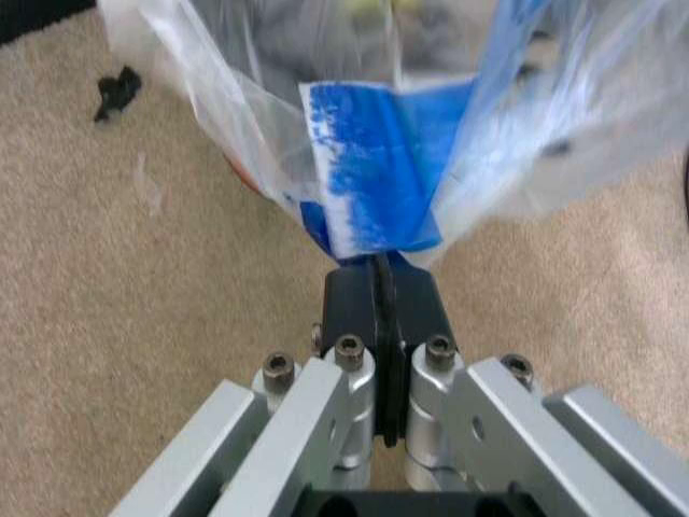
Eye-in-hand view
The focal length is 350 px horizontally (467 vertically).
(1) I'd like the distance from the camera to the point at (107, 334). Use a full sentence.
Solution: Seen from the camera, the point at (107, 334) lies at a depth of 39.0 centimetres.
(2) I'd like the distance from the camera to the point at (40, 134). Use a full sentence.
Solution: Seen from the camera, the point at (40, 134) lies at a depth of 40.8 centimetres.
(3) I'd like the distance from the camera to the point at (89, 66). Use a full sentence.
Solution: Seen from the camera, the point at (89, 66) lies at a depth of 43.6 centimetres.
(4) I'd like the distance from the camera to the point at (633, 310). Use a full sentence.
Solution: Seen from the camera, the point at (633, 310) lies at a depth of 59.3 centimetres.
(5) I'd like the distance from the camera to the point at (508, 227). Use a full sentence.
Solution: Seen from the camera, the point at (508, 227) lies at a depth of 55.7 centimetres.
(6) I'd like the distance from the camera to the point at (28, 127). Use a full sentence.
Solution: Seen from the camera, the point at (28, 127) lies at a depth of 40.6 centimetres.
